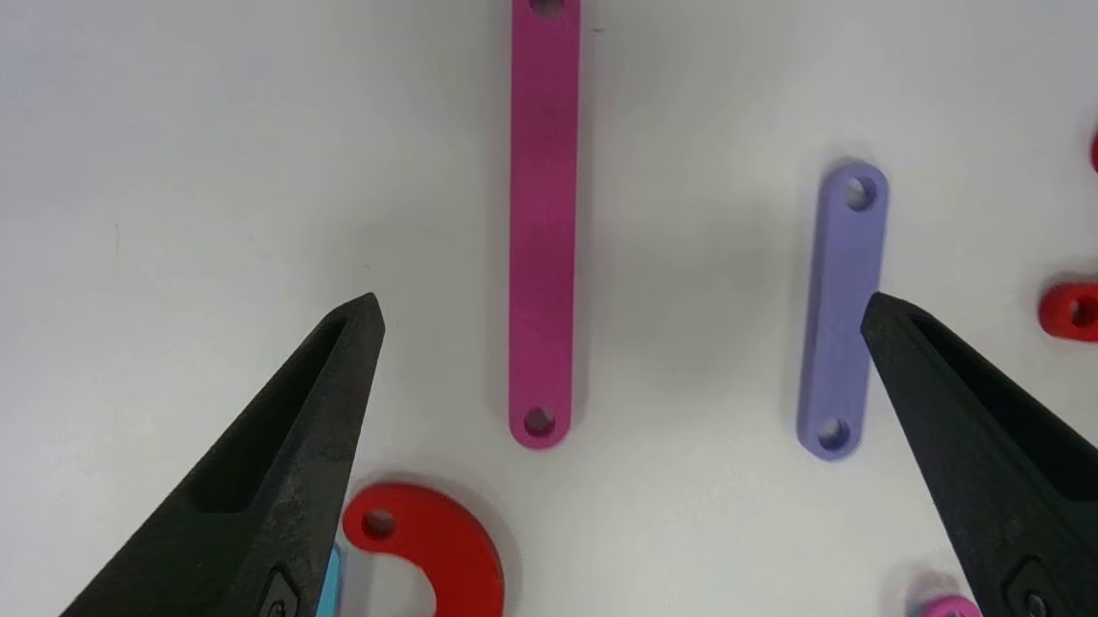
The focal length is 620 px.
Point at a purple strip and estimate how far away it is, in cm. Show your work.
Pixel: (845, 306)
Edges: (823, 459), (858, 159)
Apparent size = sqrt((858 - 823)**2 + (459 - 159)**2) = 302 px
Actual size ~ 8.9 cm
Distance = focal length * actual size / apparent size = 620 * 8.9 / 302 = 18.3 cm
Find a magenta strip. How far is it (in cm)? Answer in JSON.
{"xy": [542, 222], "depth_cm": 16.9}
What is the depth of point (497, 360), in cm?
18.2
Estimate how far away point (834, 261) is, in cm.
17.9
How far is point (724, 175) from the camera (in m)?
0.181
